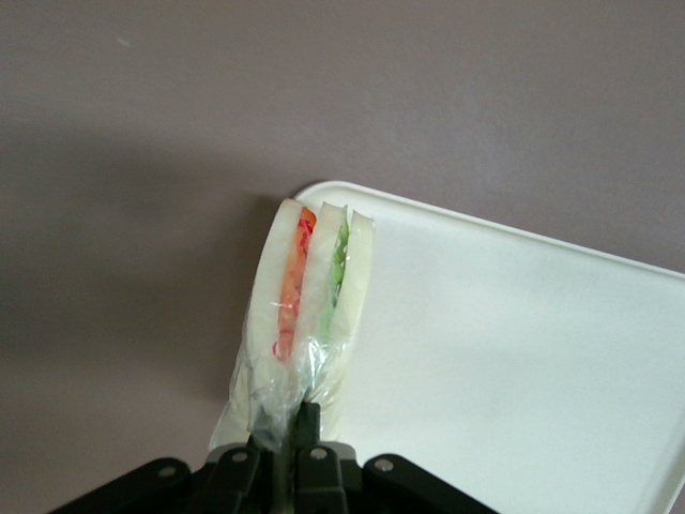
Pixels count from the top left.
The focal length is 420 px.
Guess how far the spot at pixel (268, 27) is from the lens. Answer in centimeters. Estimated at 25.3 cm.
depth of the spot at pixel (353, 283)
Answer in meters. Around 0.193 m.
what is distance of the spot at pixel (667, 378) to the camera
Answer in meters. 0.352 m or so.
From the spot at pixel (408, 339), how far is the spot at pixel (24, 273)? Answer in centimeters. Approximately 26.3 cm.
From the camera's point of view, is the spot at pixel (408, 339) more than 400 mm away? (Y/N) N
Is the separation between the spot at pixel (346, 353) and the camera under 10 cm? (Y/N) N
